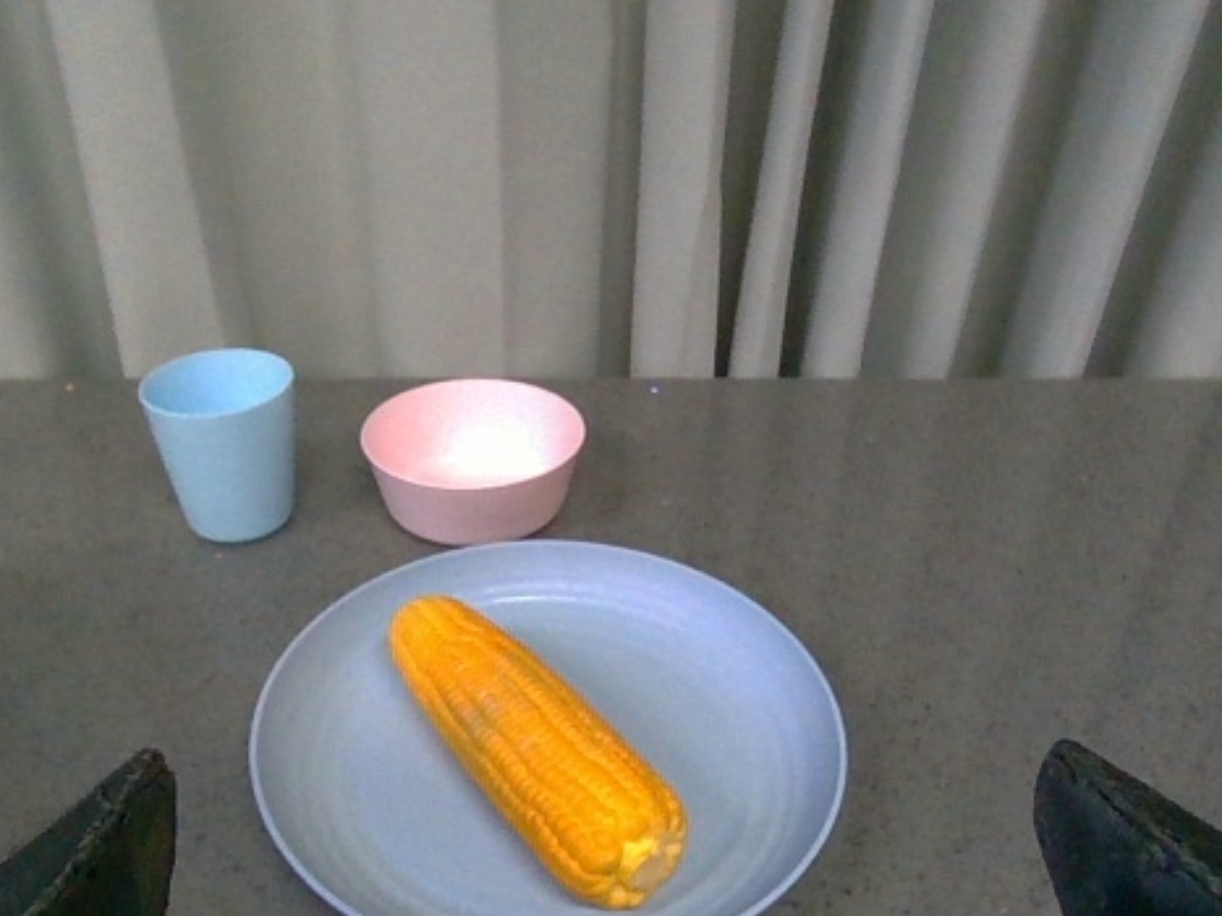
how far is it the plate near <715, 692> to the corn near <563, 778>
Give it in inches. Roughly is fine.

Roughly 5 inches

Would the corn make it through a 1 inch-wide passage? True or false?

False

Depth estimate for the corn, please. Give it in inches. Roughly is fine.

Roughly 14 inches

